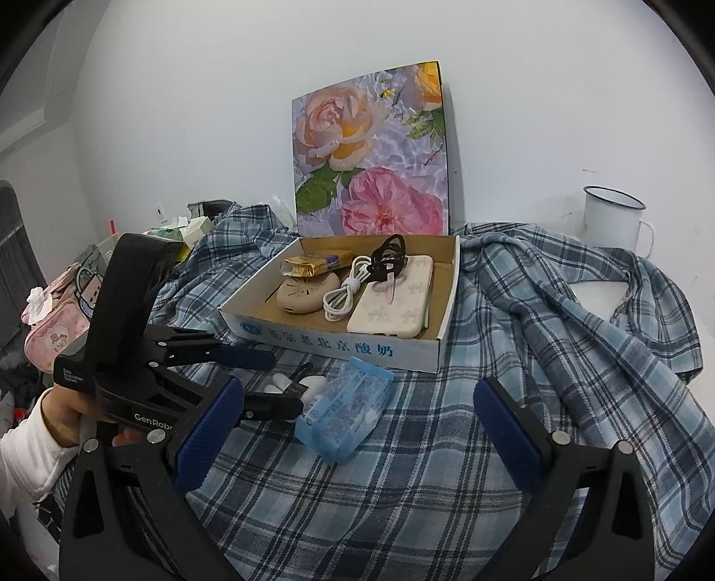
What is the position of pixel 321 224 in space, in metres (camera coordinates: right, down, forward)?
(-0.067, -0.138, 0.496)

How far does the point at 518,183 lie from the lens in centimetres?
38.8

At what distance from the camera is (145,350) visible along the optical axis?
0.147 metres

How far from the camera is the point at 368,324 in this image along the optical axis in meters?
0.257

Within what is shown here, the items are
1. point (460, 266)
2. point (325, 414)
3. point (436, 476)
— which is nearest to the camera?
point (436, 476)

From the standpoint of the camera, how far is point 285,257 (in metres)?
0.386

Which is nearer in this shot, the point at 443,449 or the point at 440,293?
the point at 443,449

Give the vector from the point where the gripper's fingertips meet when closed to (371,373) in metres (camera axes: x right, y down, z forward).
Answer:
(0.009, 0.020, 0.070)

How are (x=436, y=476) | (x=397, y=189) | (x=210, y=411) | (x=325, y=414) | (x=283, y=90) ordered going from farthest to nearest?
(x=283, y=90), (x=397, y=189), (x=325, y=414), (x=436, y=476), (x=210, y=411)

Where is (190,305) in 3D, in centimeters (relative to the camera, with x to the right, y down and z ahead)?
(-26.6, 1.2, 38.2)

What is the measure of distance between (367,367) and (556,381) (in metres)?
0.147

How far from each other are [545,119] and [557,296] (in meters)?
0.335

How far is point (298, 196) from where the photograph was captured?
504 millimetres

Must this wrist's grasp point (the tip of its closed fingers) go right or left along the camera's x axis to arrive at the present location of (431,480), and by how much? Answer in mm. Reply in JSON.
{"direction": "right", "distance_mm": 44}

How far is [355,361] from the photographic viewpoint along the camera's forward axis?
0.685 ft

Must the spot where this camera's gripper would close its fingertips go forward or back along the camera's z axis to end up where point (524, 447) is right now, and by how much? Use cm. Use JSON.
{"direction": "back", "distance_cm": 6.5}

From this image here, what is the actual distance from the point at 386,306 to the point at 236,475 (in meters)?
0.205

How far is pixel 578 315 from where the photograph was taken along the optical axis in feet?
0.586

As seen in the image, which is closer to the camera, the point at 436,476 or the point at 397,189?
the point at 436,476

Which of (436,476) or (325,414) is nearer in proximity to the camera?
(436,476)

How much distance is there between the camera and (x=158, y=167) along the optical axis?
0.769 m

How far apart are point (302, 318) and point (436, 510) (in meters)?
0.240

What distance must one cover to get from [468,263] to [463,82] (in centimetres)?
31.8

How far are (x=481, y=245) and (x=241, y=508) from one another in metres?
0.348

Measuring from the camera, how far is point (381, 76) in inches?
13.37

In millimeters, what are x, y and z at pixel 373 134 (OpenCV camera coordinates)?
(26, -265, 387)

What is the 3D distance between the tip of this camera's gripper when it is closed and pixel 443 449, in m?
0.085
